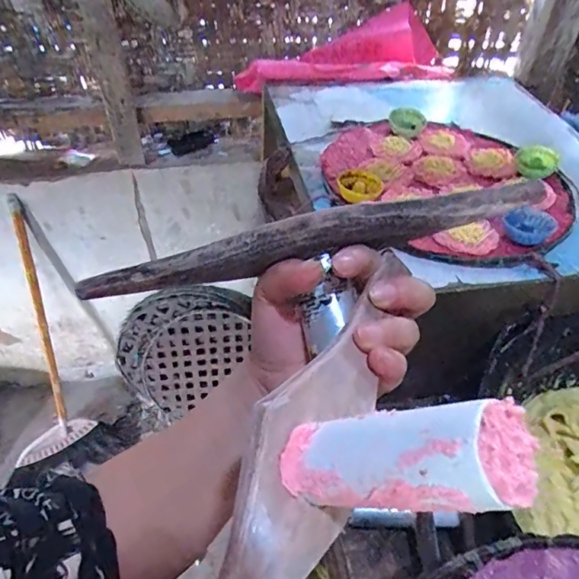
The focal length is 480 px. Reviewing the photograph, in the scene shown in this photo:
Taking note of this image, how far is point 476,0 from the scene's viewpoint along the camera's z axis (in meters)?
1.11

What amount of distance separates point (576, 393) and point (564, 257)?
0.21m

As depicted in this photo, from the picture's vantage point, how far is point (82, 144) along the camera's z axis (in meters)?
1.19

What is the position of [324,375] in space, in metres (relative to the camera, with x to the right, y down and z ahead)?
(0.016, 0.039, 0.218)

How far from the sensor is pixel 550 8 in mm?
1068

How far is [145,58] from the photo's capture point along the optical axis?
106.8 cm

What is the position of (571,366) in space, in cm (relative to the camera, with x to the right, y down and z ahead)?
(38.7, 10.6, 66.0)

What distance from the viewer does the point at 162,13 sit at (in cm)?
86.9

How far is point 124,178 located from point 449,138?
0.74m

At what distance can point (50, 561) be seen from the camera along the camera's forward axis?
24.9 centimetres

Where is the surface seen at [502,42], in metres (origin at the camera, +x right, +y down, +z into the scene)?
(0.518, -0.601, 1.171)

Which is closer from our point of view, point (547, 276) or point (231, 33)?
point (547, 276)

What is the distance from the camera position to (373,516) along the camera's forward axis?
56.9 cm

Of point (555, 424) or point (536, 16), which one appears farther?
point (536, 16)

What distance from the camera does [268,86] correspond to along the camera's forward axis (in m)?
0.93

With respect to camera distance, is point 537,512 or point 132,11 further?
point 132,11

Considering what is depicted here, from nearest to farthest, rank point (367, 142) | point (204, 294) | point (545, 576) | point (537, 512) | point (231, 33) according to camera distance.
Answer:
point (545, 576) < point (537, 512) < point (367, 142) < point (231, 33) < point (204, 294)

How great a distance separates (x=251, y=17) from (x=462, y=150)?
610 millimetres

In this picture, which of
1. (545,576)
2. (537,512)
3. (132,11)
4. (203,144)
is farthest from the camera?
(203,144)

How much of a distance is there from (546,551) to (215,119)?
3.520ft

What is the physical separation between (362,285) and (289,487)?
0.12 meters

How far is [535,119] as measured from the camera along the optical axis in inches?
34.69

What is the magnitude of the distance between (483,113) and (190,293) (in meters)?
0.86
